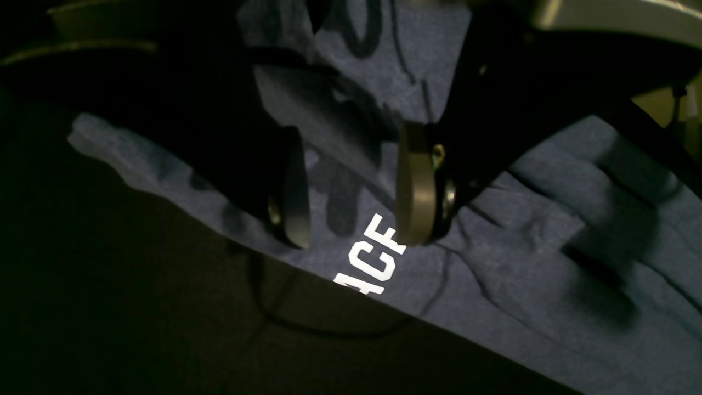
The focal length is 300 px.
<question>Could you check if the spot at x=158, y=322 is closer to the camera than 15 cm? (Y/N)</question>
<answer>N</answer>
